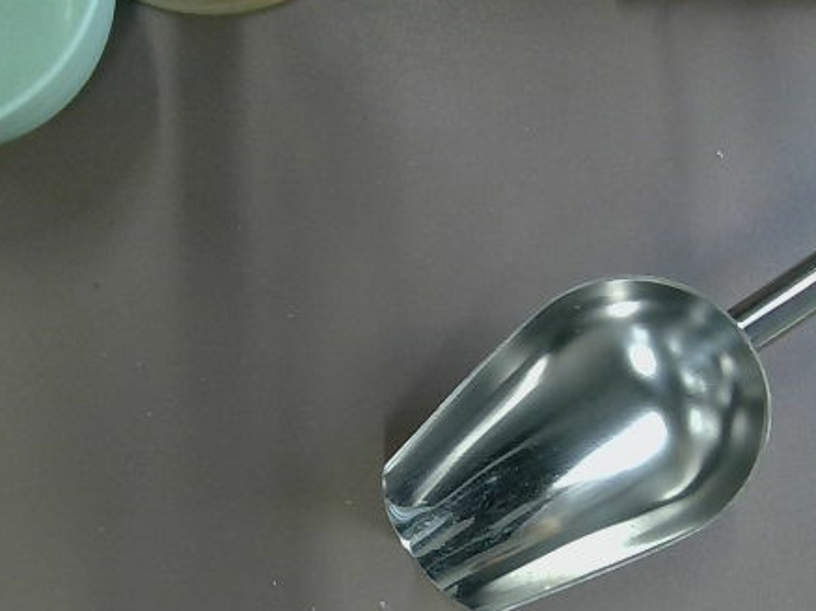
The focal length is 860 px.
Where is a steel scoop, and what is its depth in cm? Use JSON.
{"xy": [578, 446], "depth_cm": 31.6}
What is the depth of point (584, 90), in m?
0.345
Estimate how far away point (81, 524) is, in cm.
34.1
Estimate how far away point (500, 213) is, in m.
0.344
